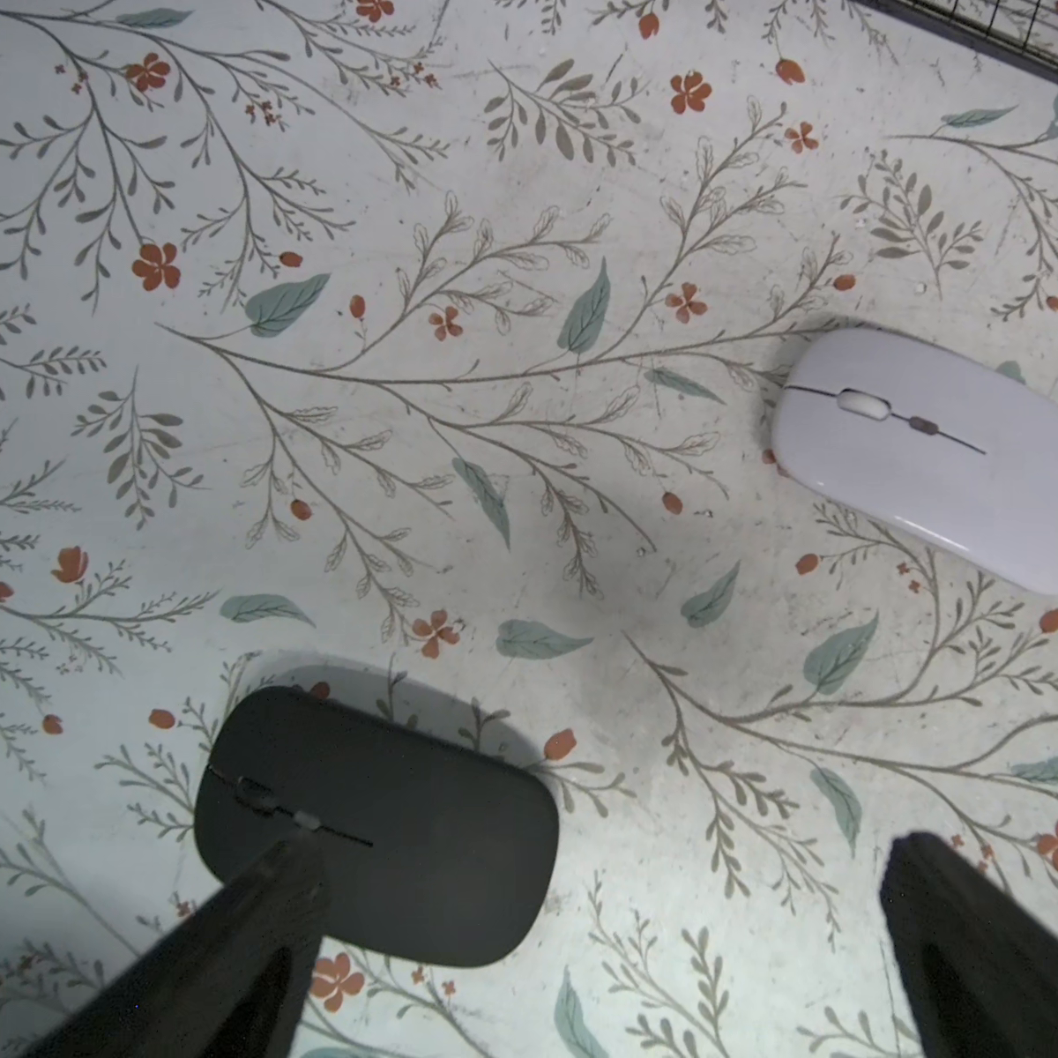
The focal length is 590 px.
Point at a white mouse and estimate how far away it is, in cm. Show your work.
Pixel: (907, 431)
Edges: (911, 533), (987, 368)
Span in the image = √((987 - 911)² + (533 - 368)²) = 182 px
True span ≈ 5.5 cm
Distance = focal length × true span / span in the image = 590 × 5.5 / 182 = 17.8 cm
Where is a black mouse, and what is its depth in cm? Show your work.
Pixel: (431, 821)
Edges: (205, 774), (544, 895)
Span in the image = √((544 - 205)² + (895 - 774)²) = 360 px
True span ≈ 10.7 cm
Distance = focal length × true span / span in the image = 590 × 10.7 / 360 = 17.5 cm
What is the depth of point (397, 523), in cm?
20.5
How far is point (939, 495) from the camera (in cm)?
18.1
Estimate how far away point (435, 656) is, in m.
0.199
